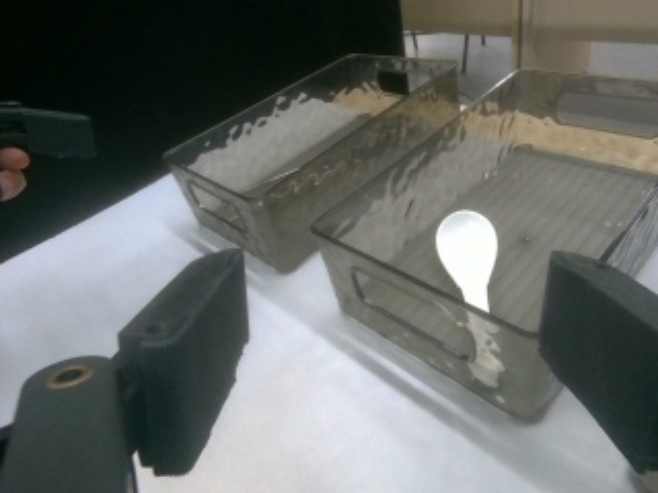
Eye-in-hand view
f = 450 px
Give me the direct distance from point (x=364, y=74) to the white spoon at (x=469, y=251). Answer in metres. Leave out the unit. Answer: 0.309
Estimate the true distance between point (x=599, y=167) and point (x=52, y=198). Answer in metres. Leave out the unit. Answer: 0.796
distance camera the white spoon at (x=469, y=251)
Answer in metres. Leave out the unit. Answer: 0.308
